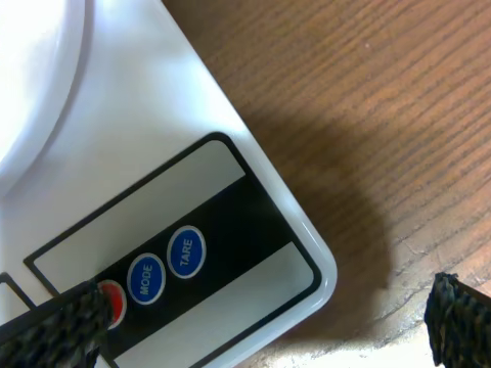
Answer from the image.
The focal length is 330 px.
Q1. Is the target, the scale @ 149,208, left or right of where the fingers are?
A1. Easy: left.

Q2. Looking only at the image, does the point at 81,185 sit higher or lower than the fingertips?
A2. The point at 81,185 is higher in the image.

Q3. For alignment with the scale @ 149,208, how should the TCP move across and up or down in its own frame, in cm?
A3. Move 3.3cm left and 2.5cm up.

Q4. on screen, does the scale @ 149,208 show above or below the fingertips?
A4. In the photo, the scale @ 149,208 is above the fingertips.

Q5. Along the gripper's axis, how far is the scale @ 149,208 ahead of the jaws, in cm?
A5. Roughly 1.0cm.

